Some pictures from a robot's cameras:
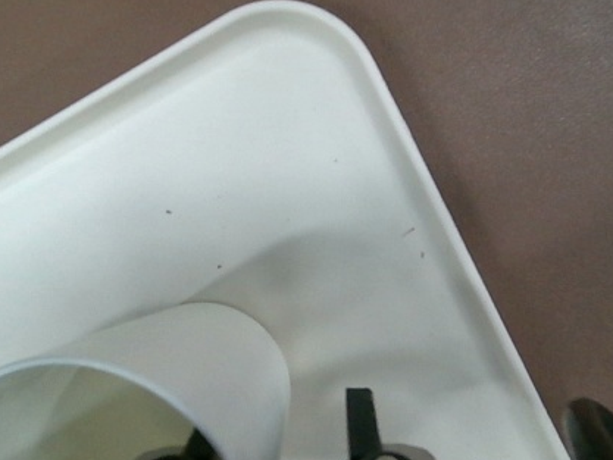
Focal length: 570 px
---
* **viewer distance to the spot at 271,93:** 18.5cm.
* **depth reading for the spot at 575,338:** 18.1cm.
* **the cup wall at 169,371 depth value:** 13.1cm.
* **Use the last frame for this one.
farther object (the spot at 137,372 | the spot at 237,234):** The spot at 237,234.
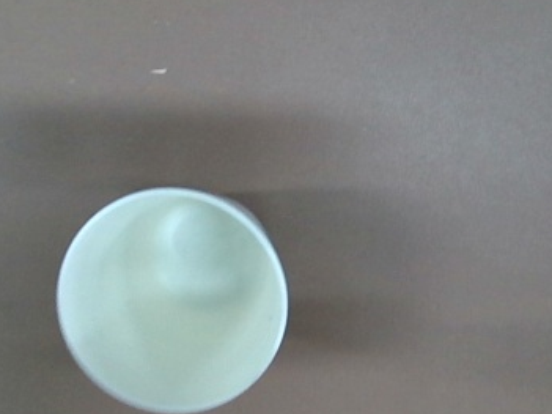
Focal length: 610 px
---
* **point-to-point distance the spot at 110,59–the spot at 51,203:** 7.1cm.
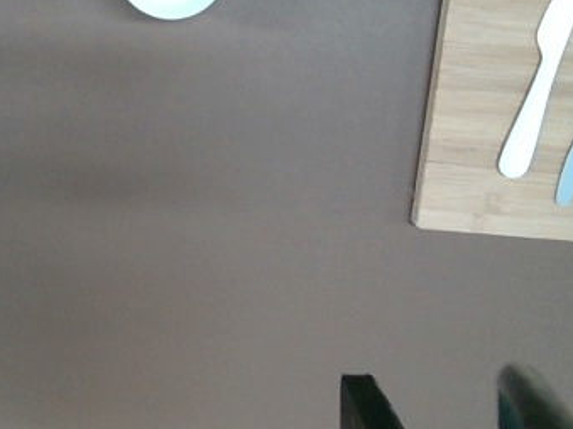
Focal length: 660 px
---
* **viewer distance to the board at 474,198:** 54.0cm.
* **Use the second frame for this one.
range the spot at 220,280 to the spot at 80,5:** 13.5cm.
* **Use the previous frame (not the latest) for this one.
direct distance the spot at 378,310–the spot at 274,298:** 8.0cm.
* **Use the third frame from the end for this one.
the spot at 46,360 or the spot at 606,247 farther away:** The spot at 606,247.
